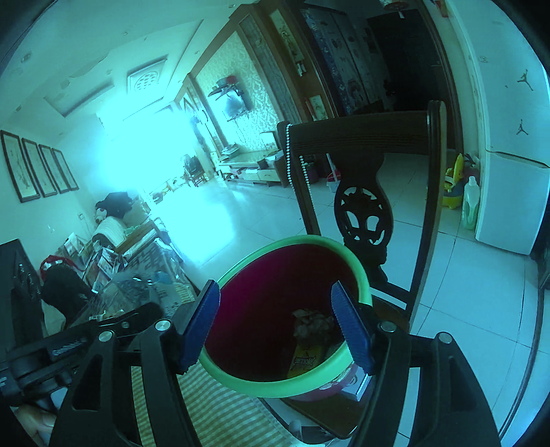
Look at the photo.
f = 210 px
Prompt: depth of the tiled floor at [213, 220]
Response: about 2.74 m

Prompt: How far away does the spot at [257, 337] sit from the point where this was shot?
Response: about 0.36 m

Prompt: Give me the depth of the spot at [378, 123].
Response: about 0.33 m

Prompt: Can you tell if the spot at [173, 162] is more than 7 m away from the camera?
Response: no

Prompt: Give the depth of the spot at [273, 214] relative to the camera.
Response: about 2.22 m

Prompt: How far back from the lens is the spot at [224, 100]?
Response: about 2.83 m

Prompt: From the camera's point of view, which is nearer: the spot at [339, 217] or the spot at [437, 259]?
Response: the spot at [339, 217]

